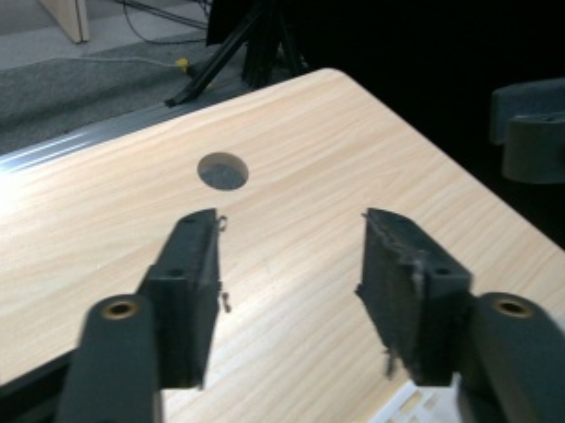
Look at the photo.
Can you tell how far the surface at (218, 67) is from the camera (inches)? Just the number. 52
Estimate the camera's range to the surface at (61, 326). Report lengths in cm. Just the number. 26
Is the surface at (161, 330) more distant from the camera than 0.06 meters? yes
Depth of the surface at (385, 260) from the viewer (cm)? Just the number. 9
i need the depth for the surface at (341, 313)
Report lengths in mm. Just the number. 320
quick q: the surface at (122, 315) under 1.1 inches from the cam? no
